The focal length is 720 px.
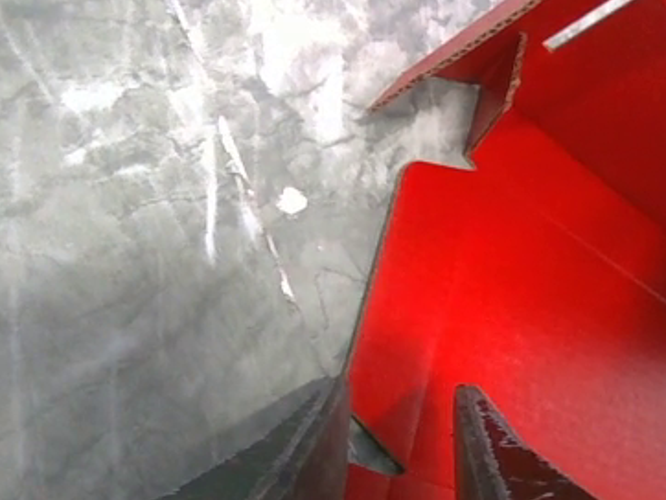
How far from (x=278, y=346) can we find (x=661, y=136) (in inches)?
4.56

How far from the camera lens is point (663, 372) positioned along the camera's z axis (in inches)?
8.31

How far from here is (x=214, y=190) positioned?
0.148m

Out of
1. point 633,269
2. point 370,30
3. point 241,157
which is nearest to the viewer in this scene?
point 241,157

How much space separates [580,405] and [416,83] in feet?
0.317

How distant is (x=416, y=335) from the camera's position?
0.540 feet

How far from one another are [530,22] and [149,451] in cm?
12.1

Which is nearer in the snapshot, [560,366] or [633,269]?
[560,366]

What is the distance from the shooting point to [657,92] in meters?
0.174

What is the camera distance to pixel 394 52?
180 millimetres

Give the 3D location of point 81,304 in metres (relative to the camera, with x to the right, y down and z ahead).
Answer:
(-0.043, 0.010, 0.130)

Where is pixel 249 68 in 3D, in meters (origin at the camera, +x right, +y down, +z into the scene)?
(-0.017, -0.037, 0.157)

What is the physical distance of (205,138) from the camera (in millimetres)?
149

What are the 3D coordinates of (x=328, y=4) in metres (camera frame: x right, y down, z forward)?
(-0.001, -0.056, 0.171)

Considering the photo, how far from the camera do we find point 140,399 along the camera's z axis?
0.133 meters

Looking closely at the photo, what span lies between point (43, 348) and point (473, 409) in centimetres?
7.4

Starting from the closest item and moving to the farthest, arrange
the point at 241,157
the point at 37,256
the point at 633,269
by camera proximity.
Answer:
the point at 37,256
the point at 241,157
the point at 633,269

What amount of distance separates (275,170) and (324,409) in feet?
0.177

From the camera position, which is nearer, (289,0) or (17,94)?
(17,94)

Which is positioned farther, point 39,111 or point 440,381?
point 440,381

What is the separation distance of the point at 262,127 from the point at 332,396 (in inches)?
2.31

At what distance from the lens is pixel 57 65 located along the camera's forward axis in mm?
136

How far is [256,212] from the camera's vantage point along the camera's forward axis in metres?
0.152
